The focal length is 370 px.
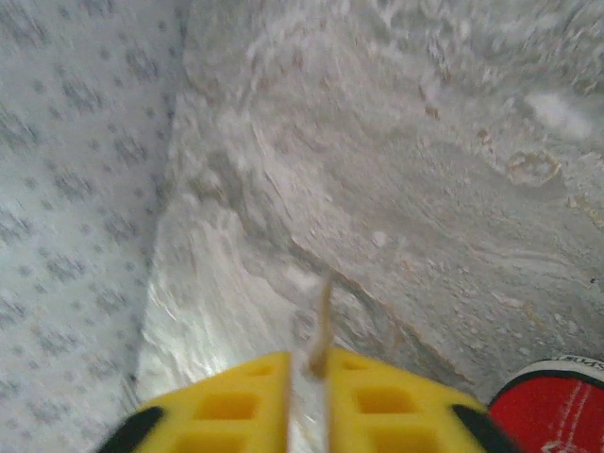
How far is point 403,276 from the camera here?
8.84 inches

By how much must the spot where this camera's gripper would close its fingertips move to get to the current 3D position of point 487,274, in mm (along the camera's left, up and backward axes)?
(-94, 11, -95)

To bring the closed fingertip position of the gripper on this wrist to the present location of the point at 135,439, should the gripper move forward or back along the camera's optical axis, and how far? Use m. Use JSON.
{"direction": "back", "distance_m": 0.037}

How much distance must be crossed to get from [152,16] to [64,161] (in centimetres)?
22.4

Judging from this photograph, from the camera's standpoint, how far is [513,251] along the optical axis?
0.180m

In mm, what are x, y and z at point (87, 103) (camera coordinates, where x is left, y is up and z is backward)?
(276, 158, -467)

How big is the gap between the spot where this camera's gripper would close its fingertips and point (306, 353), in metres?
0.202

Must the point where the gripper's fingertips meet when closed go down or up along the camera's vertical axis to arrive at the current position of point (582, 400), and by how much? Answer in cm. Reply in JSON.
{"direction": "down", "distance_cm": 2.3}

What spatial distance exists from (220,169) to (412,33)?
234 mm

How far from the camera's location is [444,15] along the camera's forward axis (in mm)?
210

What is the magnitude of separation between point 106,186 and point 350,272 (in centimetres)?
40.8

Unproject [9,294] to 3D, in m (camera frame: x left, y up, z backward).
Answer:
(0.379, -0.088, -0.472)

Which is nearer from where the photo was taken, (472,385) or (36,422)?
(472,385)

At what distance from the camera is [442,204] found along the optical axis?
0.207 meters

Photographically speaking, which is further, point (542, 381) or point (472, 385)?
point (472, 385)

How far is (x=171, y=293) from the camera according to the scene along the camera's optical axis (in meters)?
0.473

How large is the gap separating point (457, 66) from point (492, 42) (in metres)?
0.020

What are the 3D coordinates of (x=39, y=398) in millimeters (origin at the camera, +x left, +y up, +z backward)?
(385, -251, -532)

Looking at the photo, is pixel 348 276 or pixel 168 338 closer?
pixel 348 276

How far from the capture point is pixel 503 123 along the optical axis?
18.4cm

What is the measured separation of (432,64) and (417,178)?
6.7cm

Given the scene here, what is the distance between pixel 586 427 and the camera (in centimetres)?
11.1

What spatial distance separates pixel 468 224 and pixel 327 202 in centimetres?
10.5

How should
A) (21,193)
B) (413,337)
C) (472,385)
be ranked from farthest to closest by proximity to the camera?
(21,193), (413,337), (472,385)

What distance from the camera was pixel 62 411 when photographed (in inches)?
22.06

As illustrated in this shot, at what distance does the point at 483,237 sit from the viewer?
0.190m

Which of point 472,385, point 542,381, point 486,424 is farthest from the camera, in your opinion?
point 472,385
